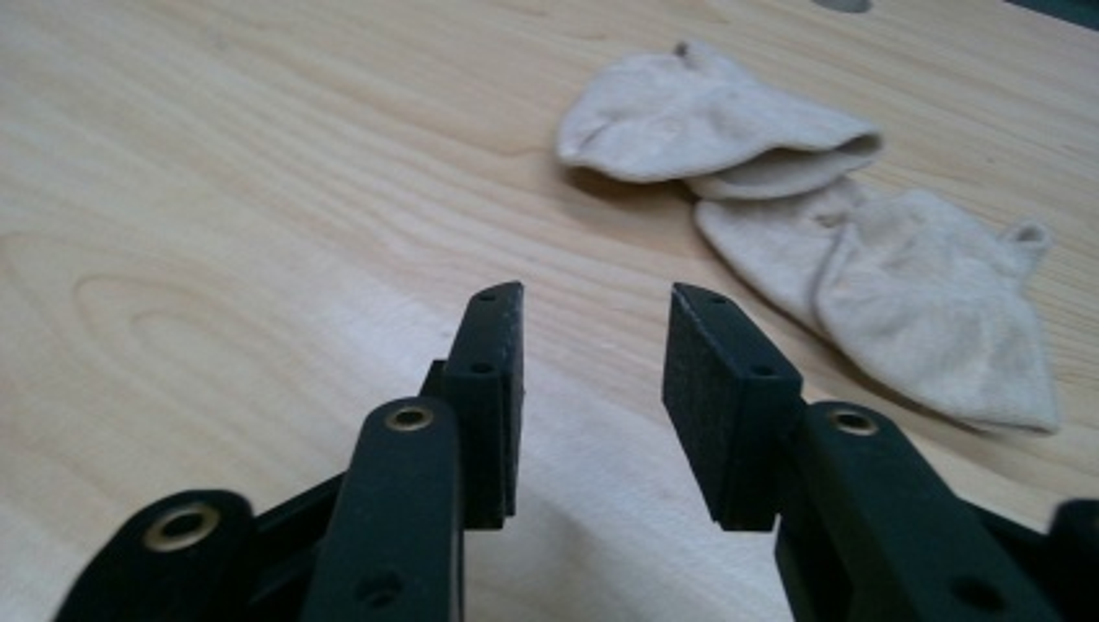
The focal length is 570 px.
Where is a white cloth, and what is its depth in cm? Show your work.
Position in the image: (672, 117)
Edge pixels: (585, 95), (871, 156)
Apparent size = √((871 - 585)² + (156 - 95)²) = 292 px
Actual size ≈ 10.2 cm
Distance = focal length × actual size / apparent size = 570 × 10.2 / 292 = 19.9 cm
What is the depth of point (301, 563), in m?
0.063
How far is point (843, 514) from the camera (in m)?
0.058
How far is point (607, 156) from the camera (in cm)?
18.5
